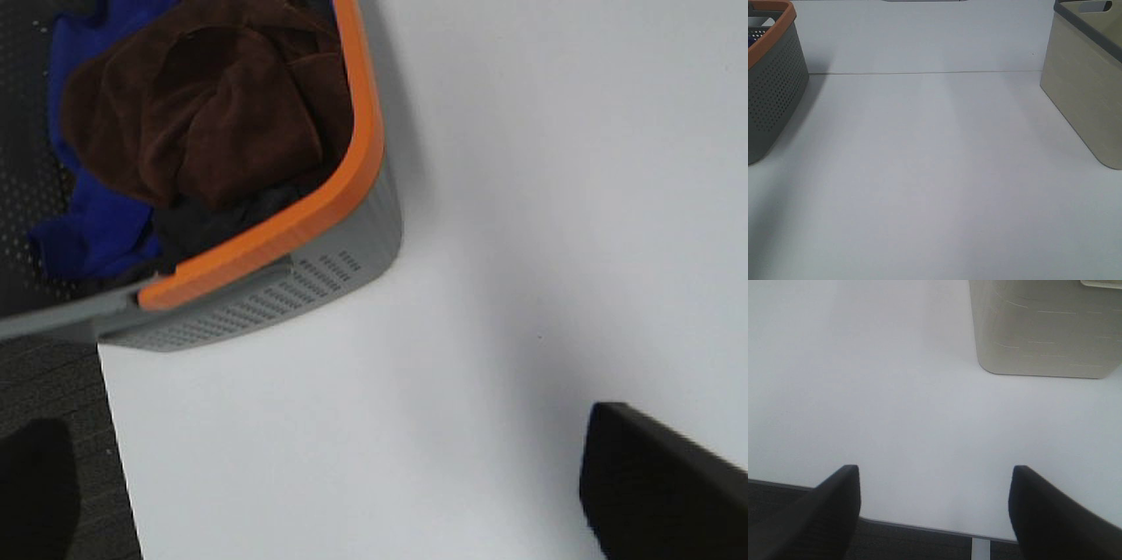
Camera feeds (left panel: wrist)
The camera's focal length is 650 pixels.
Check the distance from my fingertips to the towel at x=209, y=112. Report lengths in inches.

13.5 in.

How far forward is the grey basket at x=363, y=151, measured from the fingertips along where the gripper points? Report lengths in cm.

19.7 cm.

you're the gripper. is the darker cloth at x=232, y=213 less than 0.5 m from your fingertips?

Yes.

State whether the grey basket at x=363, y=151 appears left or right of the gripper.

Right.

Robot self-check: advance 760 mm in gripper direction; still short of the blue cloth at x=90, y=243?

No.

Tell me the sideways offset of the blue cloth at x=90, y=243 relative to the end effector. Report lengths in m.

Left: 0.164 m.

